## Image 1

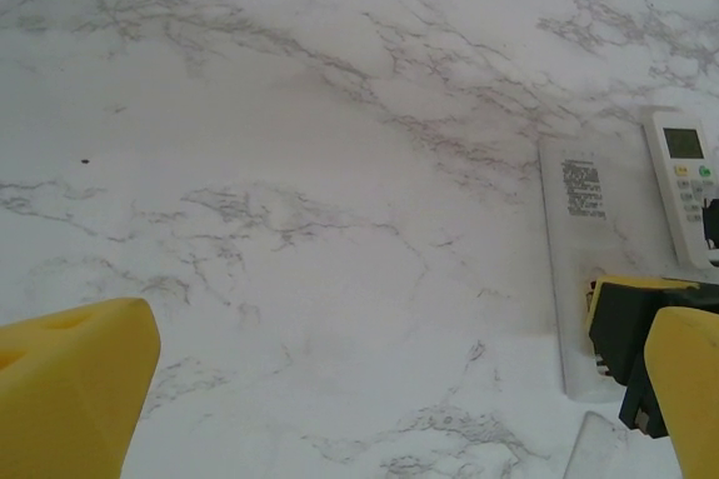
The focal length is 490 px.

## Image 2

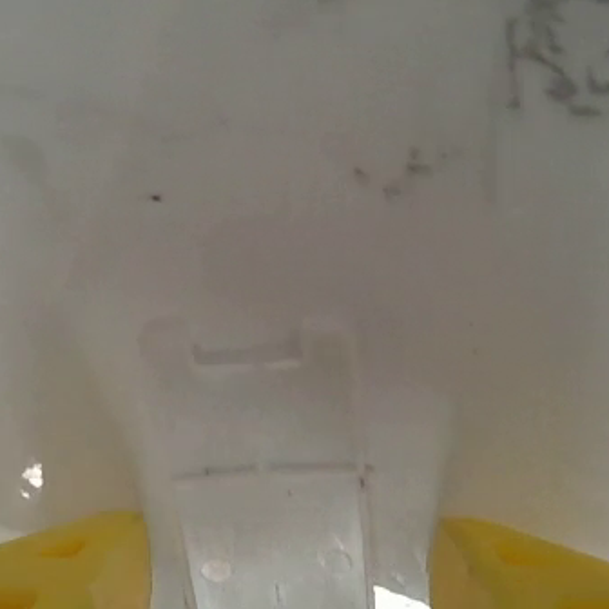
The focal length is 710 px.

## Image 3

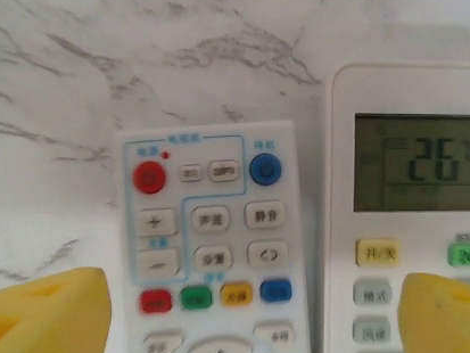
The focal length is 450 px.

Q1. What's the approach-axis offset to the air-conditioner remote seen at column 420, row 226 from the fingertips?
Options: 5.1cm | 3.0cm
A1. 3.0cm

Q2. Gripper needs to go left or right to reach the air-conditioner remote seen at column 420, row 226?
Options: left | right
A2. right

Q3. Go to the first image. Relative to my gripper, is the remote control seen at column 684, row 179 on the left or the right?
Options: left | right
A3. right

